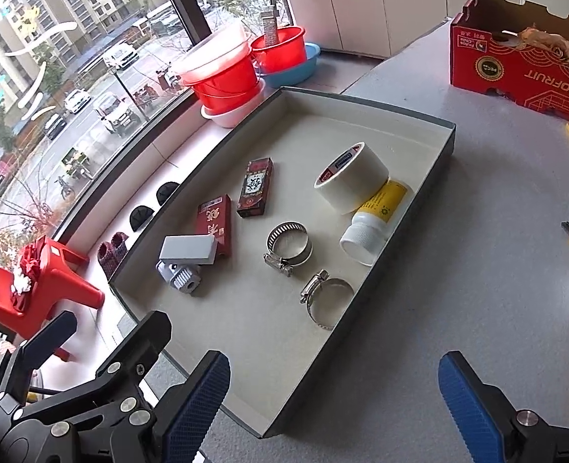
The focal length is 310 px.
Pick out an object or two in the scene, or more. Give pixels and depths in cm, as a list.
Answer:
- tabletop (480, 229): 20.9 cm
- tray (370, 249): 19.6 cm

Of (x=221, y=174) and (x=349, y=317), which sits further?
(x=221, y=174)

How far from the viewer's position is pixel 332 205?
0.778 ft

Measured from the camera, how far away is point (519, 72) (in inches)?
9.34

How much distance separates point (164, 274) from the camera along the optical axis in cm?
26.2

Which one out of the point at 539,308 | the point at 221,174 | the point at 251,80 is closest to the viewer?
the point at 539,308

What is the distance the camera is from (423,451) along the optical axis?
0.14m

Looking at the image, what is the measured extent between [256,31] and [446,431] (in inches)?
71.38

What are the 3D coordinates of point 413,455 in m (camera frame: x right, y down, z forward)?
(0.077, 0.139, 0.143)

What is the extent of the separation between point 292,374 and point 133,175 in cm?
146.2

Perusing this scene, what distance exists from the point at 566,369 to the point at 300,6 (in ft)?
5.85

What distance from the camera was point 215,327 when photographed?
23.6cm

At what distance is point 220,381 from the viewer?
0.10 m

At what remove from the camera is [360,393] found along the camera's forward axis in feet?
0.58

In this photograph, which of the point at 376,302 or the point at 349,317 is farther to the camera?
the point at 376,302

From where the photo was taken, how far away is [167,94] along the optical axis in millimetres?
1429

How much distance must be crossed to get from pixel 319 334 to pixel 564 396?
187mm

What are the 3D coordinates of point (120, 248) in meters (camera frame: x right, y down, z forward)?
(-0.609, 0.045, 1.028)
